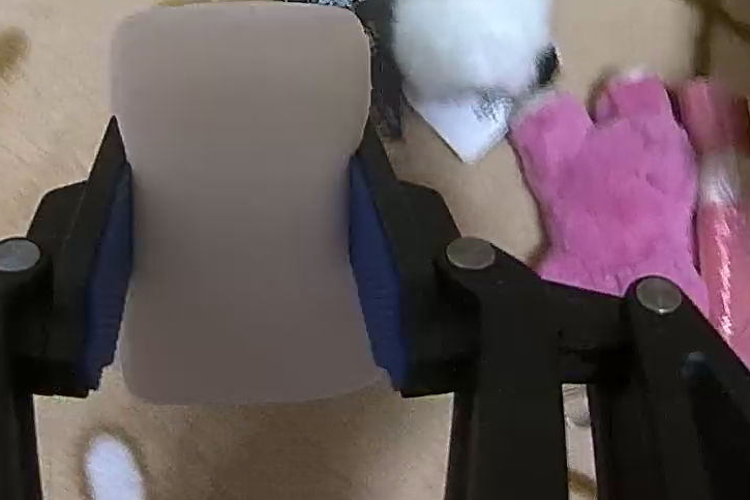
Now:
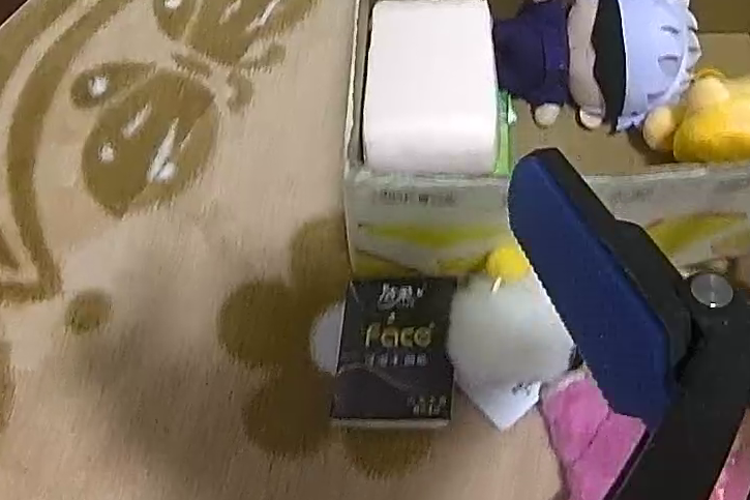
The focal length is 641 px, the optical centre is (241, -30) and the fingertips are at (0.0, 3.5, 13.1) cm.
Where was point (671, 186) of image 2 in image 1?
out of view
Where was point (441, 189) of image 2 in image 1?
out of view
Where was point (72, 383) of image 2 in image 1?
out of view
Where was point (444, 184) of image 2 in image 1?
out of view
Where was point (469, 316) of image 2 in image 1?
[416, 10]
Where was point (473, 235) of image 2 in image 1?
out of view
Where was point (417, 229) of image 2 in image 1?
out of view
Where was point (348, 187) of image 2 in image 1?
out of view
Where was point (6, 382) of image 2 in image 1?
out of view
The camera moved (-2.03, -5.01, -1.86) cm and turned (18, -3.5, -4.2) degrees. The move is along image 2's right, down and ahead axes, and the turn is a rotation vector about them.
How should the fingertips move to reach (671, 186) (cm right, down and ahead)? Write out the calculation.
Match in image 1: out of view, so can't triangulate
Estimated depth ≈ 16.3 cm
Right of the camera ≈ 13.9 cm
Down from the camera ≈ 7.0 cm
From the fingertips = (right, down, depth) − fingertips = (13.9, 7.0, 16.3) − (0.0, 3.5, 13.1) = (13.9, 3.5, 3.2) cm
Between the fingers? no
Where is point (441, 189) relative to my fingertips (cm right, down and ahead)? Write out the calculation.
Match in image 1: out of view, so can't triangulate
Estimated depth ≈ 18.0 cm
Right of the camera ≈ 6.1 cm
Down from the camera ≈ 6.7 cm
From the fingertips = (right, down, depth) − fingertips = (6.1, 6.7, 18.0) − (0.0, 3.5, 13.1) = (6.1, 3.2, 4.9) cm
Between the fingers? no
